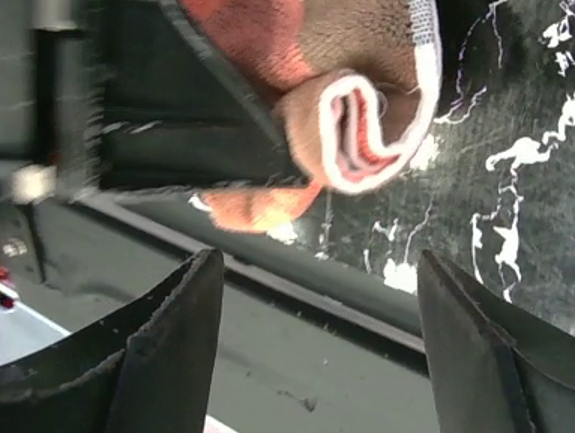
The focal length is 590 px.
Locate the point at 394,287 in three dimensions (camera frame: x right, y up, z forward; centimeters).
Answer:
(4.8, -3.2, 26.2)

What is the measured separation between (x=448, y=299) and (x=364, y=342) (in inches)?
7.06

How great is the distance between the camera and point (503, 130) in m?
0.197

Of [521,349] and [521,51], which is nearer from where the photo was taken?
[521,349]

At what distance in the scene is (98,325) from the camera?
0.100m

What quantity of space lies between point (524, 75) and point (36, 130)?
150mm

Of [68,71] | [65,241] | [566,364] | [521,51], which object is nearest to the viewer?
[566,364]

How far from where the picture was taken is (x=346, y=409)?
0.315m

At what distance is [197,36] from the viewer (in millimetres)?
176

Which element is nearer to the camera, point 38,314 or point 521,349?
point 521,349

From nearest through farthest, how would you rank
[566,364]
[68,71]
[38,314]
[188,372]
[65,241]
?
[566,364] < [188,372] < [68,71] < [65,241] < [38,314]

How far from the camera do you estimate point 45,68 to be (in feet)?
0.534

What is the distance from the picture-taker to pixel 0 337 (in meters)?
0.561

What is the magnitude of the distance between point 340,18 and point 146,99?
0.068 metres

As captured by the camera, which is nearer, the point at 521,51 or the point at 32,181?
the point at 32,181

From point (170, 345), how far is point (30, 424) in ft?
0.155

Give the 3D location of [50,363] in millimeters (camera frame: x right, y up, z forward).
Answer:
(-32, -20, 83)

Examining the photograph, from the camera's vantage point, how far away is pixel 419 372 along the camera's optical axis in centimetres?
27.4

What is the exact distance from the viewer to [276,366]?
333mm

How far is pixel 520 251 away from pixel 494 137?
0.150 ft

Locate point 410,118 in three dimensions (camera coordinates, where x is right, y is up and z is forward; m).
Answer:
(0.036, 0.029, 0.168)

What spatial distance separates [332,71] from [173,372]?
0.121 metres

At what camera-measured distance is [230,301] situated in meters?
0.333
